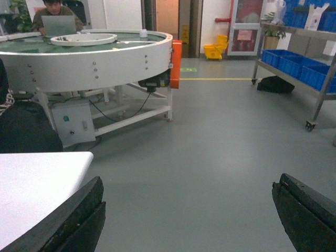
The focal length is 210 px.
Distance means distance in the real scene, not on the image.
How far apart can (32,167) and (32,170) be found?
1.3 centimetres

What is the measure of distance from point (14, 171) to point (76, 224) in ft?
1.745

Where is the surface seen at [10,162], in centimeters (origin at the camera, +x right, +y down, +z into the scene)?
(-39.5, 7.5, 51.7)

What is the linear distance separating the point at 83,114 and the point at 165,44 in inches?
33.72

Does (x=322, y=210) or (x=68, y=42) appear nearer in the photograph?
(x=322, y=210)

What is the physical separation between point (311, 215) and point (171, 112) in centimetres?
220.9

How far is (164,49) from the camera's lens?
1.735 meters

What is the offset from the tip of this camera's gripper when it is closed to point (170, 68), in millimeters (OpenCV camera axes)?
(-34, -591, 1793)

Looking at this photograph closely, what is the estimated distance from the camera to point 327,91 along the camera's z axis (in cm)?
193.1

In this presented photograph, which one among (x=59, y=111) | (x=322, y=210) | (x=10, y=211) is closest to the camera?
(x=322, y=210)

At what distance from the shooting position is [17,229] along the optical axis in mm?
361

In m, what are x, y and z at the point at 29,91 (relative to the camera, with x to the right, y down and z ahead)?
(-0.907, -0.258, 1.339)

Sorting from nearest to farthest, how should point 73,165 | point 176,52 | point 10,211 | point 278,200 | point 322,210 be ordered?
point 322,210 → point 278,200 → point 10,211 → point 73,165 → point 176,52

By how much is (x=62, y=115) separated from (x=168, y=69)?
97.0 cm

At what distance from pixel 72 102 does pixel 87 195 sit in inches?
63.10

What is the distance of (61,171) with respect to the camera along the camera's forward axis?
48.4cm

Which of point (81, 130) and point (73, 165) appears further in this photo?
point (81, 130)

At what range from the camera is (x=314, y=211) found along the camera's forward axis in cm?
7.7

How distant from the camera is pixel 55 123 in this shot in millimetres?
1492

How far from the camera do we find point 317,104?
2009 mm

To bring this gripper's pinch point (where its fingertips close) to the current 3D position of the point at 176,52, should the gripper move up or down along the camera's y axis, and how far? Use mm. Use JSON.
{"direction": "up", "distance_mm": 732}

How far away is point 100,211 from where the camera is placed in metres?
0.097

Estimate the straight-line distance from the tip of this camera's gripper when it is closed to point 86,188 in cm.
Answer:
4.6

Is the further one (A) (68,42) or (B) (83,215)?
(A) (68,42)

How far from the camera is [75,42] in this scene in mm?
1758

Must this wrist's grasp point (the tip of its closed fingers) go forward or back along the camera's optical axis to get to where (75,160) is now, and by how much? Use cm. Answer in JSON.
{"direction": "forward", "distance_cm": 41.7}

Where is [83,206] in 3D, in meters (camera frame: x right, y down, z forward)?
(-0.033, 0.028, 0.079)
